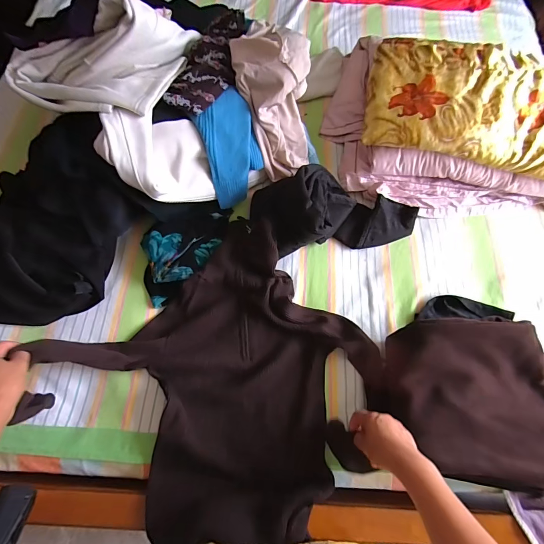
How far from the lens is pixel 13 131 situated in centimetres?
88.4

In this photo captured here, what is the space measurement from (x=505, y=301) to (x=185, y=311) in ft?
2.373

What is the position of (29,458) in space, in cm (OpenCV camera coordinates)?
(-45.3, 34.7, 59.1)

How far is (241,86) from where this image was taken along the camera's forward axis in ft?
2.235

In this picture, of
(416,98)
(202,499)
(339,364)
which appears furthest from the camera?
(416,98)

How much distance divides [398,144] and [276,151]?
0.289 meters

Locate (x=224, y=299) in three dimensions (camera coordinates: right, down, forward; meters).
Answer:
(-0.105, 0.060, 0.699)

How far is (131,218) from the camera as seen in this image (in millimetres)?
726

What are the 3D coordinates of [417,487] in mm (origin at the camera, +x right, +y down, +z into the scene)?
(180, 266, 391)

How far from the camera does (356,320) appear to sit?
2.319 feet

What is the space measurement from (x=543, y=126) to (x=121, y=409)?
110.3cm

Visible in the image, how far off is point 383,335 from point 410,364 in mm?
112

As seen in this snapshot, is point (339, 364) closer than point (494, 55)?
Yes

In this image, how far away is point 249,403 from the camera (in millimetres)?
620

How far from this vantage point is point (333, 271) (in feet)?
2.465

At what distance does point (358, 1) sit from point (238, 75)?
81.4 centimetres

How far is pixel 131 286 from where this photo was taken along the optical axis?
2.364 ft

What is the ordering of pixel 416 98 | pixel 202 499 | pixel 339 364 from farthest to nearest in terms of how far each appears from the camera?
1. pixel 416 98
2. pixel 339 364
3. pixel 202 499

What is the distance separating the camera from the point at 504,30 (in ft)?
3.622

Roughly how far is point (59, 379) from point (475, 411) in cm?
78.6

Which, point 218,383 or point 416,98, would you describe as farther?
point 416,98

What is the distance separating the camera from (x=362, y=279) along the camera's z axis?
750mm

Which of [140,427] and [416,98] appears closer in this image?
[140,427]
